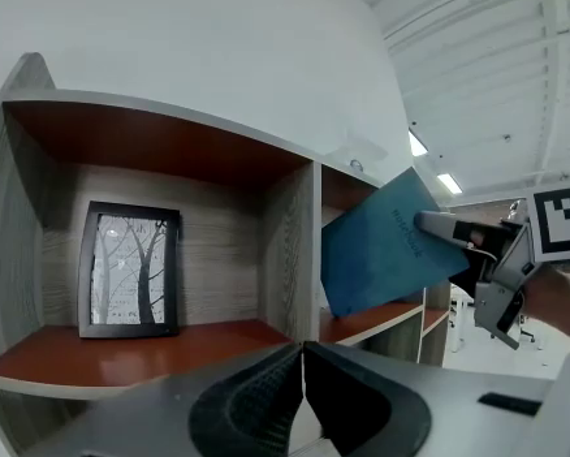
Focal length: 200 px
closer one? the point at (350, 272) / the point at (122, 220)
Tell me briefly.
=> The point at (122, 220), it seems.
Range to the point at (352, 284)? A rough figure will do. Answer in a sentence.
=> I'd estimate 27 cm.
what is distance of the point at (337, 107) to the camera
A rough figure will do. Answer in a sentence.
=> It's roughly 46 cm from the lens.
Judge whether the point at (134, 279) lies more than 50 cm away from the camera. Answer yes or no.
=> No
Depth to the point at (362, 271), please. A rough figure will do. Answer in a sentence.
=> It's roughly 26 cm from the lens.
